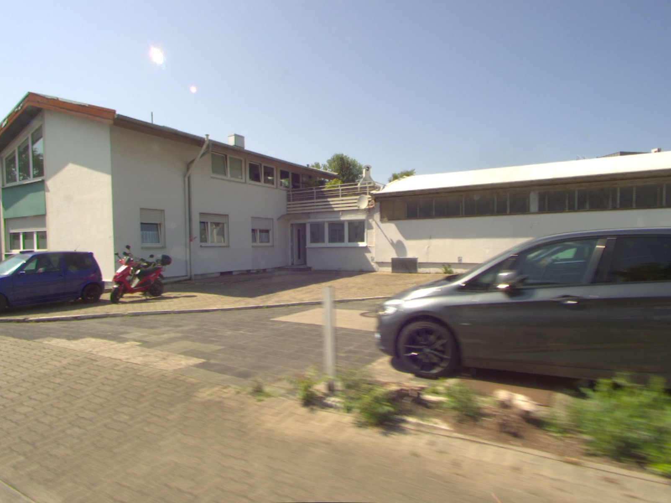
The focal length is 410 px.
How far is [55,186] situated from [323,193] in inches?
450

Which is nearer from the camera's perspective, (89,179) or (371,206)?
(89,179)

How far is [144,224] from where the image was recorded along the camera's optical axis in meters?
17.6

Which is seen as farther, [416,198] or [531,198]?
[416,198]

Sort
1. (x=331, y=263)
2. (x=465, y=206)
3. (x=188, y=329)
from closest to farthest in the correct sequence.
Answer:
(x=188, y=329) < (x=465, y=206) < (x=331, y=263)

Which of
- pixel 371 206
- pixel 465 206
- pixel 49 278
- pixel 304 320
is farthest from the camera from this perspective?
pixel 371 206

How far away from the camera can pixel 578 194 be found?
609 inches

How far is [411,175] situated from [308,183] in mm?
5788

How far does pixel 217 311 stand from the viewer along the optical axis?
9423mm

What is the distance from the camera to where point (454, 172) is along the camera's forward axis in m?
21.1

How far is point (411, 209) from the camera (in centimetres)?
1996

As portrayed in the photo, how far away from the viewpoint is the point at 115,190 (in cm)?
1343

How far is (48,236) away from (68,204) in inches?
71.9

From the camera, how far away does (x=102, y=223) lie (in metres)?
13.7

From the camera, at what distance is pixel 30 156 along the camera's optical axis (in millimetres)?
18056

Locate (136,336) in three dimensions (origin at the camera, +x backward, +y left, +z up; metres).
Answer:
(-6.52, 3.23, -1.32)

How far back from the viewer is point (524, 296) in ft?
13.4

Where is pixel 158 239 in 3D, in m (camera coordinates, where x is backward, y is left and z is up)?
(-15.10, 6.60, 0.43)

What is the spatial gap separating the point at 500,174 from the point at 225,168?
1213cm

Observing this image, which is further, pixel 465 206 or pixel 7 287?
pixel 465 206

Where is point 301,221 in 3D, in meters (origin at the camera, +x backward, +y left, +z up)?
(-21.57, 1.82, 1.51)

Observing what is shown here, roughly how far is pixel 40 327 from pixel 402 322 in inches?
272

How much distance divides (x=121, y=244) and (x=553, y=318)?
13.4 meters
